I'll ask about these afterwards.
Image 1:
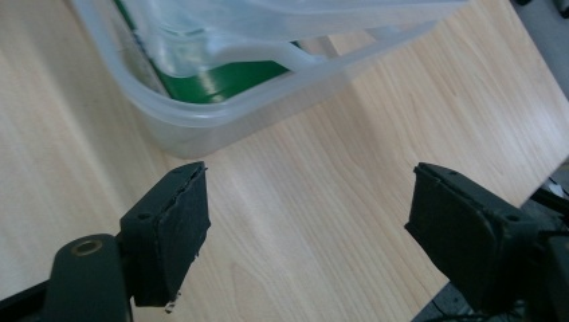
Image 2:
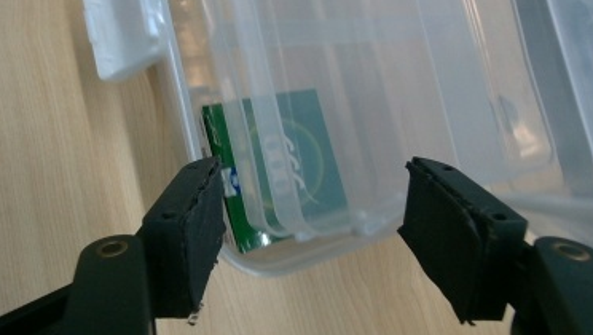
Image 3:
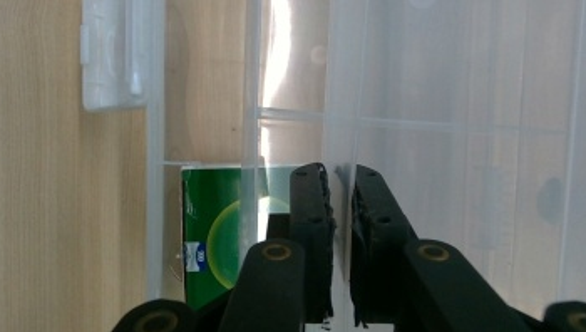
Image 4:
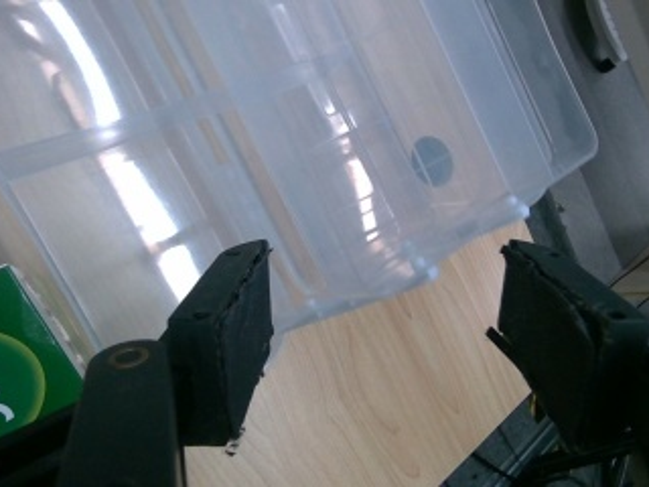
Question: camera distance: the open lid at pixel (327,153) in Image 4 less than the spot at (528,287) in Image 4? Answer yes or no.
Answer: No.

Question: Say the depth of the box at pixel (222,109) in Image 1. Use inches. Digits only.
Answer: 4.8

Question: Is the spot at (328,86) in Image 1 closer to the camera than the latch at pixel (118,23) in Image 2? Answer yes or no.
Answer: No.

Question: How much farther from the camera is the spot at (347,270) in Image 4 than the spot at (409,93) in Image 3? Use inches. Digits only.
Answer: 6.7

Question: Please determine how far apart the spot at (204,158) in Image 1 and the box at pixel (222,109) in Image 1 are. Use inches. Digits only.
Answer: 3.8

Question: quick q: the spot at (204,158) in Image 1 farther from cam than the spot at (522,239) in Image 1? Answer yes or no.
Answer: Yes.

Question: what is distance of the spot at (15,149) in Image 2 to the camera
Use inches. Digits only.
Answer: 8.5

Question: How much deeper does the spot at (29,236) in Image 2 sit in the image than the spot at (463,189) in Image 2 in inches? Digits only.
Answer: 5.0

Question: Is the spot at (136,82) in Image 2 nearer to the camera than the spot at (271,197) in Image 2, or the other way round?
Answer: spot at (271,197) in Image 2

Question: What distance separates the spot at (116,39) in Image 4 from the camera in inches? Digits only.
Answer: 12.3

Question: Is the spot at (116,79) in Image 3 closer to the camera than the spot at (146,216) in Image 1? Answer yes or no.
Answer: No.

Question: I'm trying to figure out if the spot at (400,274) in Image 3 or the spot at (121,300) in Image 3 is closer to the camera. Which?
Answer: spot at (400,274) in Image 3

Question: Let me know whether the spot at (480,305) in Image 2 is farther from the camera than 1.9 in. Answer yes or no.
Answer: Yes.

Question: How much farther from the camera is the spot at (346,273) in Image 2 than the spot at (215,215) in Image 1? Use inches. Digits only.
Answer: 4.0

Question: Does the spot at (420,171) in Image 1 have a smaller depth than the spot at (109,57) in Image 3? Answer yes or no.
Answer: Yes.

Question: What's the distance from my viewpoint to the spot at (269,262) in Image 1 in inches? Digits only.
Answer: 8.2

